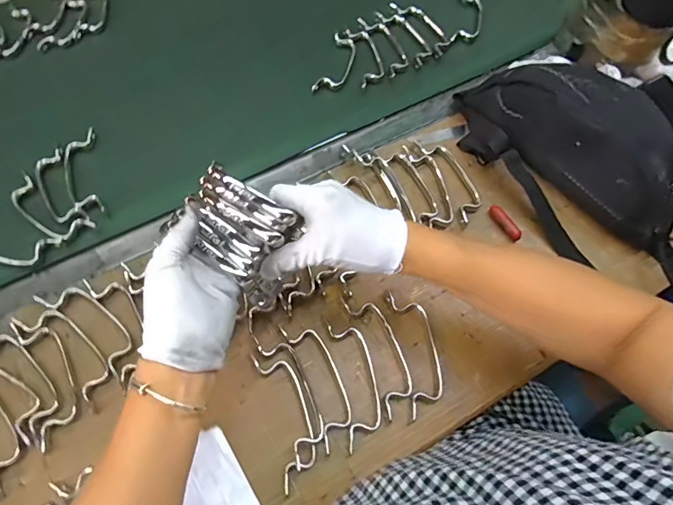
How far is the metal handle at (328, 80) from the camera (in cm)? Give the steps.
Opposite edges: (338, 33), (312, 93)
Physical size ≈ 9.5 cm
Apparent size = √((338 − 312)² + (93 − 33)²) = 65 px
Focal length ≈ 440 px
Depth = focal length × physical size ÷ apparent size = 440 × 9.5 ÷ 65 = 64.3 cm
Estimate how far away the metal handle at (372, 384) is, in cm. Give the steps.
Opposite edges: (327, 322), (351, 454)
Physical size ≈ 13.3 cm
Apparent size = √((351 − 327)² + (454 − 322)²) = 134 px
Depth = focal length × physical size ÷ apparent size = 440 × 13.3 ÷ 134 = 43.7 cm
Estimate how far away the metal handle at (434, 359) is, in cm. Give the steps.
Opposite edges: (387, 291), (415, 420)
Physical size ≈ 13.5 cm
Apparent size = √((415 − 387)² + (420 − 291)²) = 132 px
Depth = focal length × physical size ÷ apparent size = 440 × 13.5 ÷ 132 = 45.0 cm
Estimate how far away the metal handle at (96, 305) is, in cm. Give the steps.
Opposite edges: (36, 296), (119, 374)
Physical size ≈ 11.7 cm
Apparent size = √((119 − 36)² + (374 − 296)²) = 114 px
Depth = focal length × physical size ÷ apparent size = 440 × 11.7 ÷ 114 = 45.2 cm
